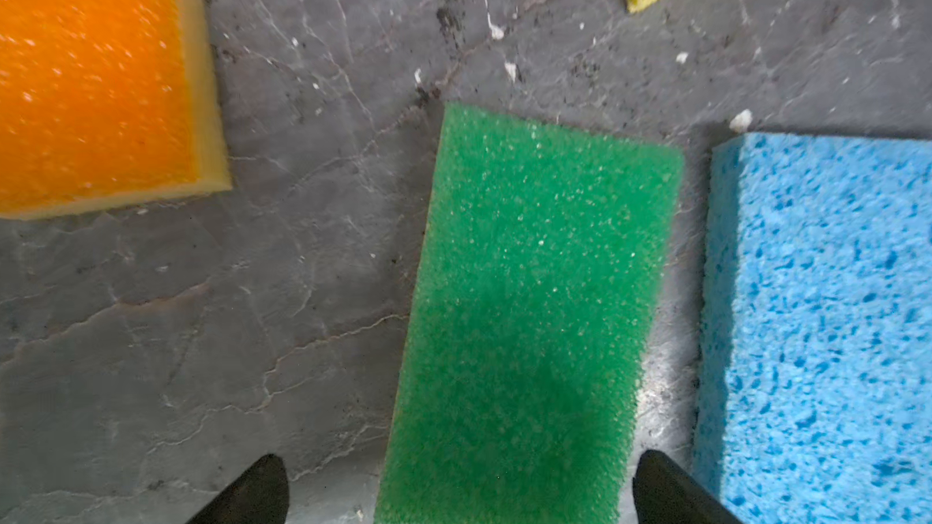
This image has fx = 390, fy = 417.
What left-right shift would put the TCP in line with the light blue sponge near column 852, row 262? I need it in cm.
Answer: right: 11.0
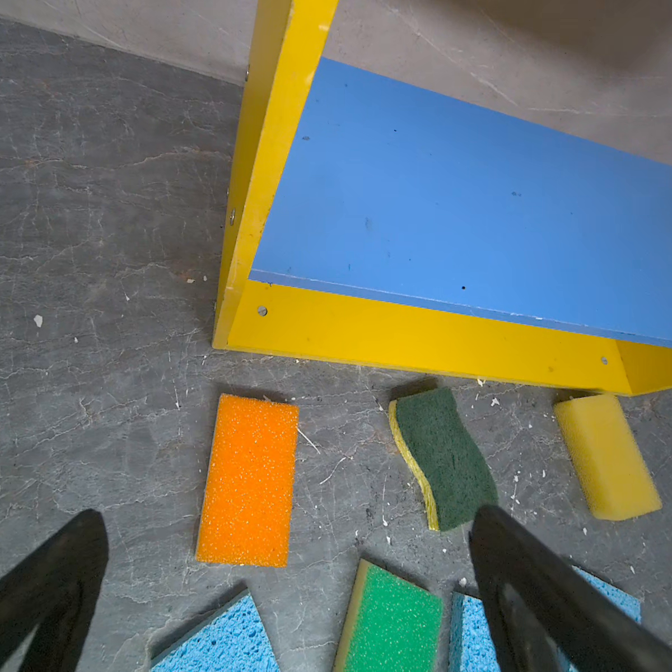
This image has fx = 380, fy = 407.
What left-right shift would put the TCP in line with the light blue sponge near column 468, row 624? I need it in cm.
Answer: right: 14.4
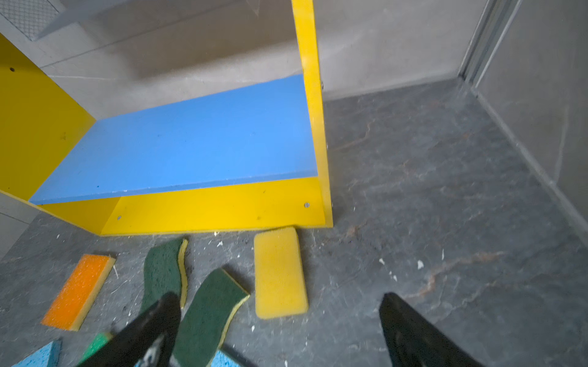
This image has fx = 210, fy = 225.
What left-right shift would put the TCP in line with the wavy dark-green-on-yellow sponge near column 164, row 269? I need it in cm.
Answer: left: 20.4
